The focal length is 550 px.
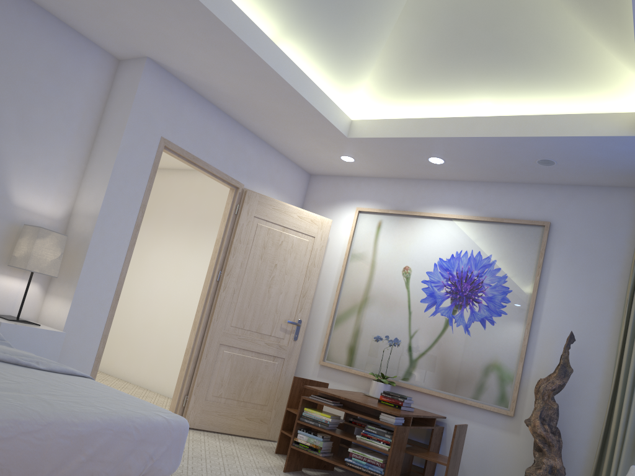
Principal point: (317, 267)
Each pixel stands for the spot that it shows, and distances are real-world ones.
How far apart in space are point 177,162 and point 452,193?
10.5 feet

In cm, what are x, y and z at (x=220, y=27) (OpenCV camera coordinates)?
(-55, -137, 312)

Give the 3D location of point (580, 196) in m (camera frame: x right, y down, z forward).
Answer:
(1.95, -0.53, 4.07)

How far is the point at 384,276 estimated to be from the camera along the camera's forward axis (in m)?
4.74

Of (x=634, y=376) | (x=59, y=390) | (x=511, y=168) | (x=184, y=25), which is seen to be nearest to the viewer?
(x=59, y=390)

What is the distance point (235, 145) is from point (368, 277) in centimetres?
159

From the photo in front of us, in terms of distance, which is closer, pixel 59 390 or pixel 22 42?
pixel 59 390

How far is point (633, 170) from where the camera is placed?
3.63 metres

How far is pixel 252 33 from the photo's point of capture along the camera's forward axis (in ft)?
10.7

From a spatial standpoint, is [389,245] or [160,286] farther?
[160,286]

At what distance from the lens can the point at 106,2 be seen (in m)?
3.16

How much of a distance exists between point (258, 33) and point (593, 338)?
9.81 feet

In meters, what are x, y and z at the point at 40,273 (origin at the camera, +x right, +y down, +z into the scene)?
(-1.68, 0.03, 3.32)

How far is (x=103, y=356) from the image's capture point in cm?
639

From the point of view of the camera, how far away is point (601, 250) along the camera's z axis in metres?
3.90

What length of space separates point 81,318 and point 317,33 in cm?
242

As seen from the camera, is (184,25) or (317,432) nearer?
(184,25)

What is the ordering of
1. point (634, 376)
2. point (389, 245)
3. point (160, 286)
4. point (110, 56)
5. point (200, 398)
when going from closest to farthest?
1. point (634, 376)
2. point (110, 56)
3. point (200, 398)
4. point (389, 245)
5. point (160, 286)

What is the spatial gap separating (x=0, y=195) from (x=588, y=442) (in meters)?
4.07

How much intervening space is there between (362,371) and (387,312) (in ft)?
1.77

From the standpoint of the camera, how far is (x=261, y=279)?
4686 mm

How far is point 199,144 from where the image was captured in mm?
4200

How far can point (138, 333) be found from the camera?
6.17 meters
